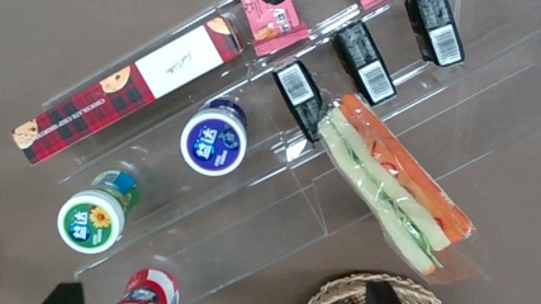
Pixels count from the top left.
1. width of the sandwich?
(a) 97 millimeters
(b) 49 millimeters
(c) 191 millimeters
(b) 49 millimeters
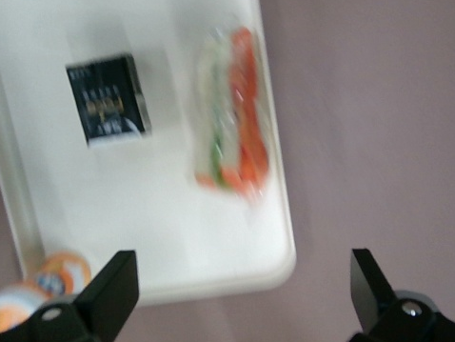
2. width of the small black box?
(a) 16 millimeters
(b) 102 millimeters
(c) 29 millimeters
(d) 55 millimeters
(d) 55 millimeters
